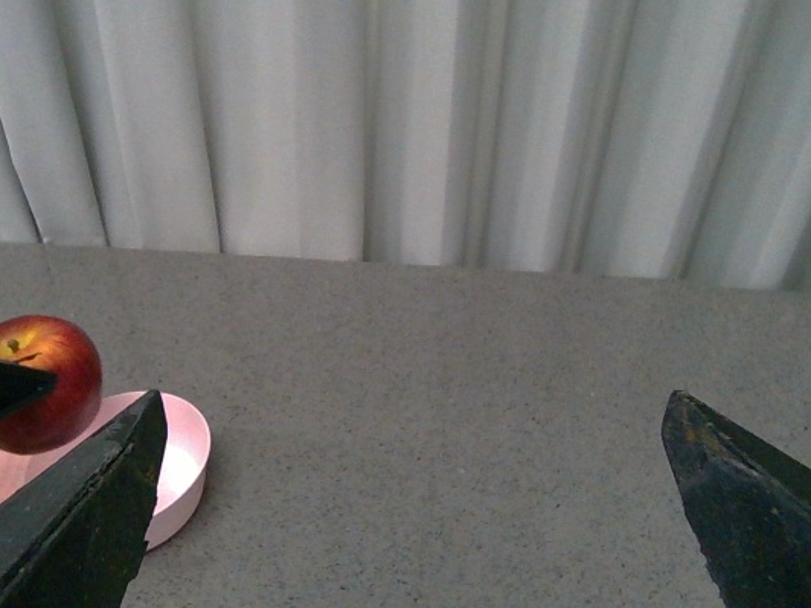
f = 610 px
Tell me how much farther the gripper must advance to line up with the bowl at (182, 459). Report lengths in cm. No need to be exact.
23 centimetres.
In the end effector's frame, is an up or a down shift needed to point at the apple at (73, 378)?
Go down.
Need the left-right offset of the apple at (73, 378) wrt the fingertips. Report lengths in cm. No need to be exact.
Should be 17 centimetres to the left.
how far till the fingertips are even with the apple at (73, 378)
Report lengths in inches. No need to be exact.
Roughly 8 inches ahead of the tips.
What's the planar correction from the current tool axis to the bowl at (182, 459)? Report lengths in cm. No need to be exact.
It's 13 centimetres to the left and 27 centimetres down.
